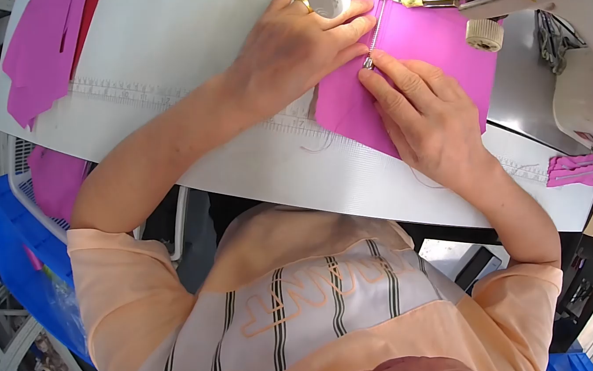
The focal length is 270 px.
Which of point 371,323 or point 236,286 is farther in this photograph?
point 236,286

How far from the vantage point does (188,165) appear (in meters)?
0.206

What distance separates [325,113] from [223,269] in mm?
181

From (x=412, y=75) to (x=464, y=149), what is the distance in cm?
7.2

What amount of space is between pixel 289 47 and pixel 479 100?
19.1cm

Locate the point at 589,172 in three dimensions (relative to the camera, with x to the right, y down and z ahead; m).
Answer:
(0.458, -0.006, 0.237)

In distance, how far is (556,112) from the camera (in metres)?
0.215

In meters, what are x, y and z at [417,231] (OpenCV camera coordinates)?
(0.258, 0.103, 0.541)

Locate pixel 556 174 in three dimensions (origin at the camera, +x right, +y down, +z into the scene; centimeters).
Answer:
(35.2, -0.5, 24.3)

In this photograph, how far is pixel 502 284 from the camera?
235 mm

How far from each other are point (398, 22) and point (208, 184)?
22.6cm

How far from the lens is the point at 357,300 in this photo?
221 mm

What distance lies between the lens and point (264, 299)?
0.209 m

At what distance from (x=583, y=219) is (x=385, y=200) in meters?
0.415

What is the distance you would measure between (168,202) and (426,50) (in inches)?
34.12

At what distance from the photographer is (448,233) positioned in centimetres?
54.0

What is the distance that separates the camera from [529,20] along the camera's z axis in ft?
0.607

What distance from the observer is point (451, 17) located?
188 millimetres

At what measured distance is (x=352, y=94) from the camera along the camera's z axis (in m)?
0.218
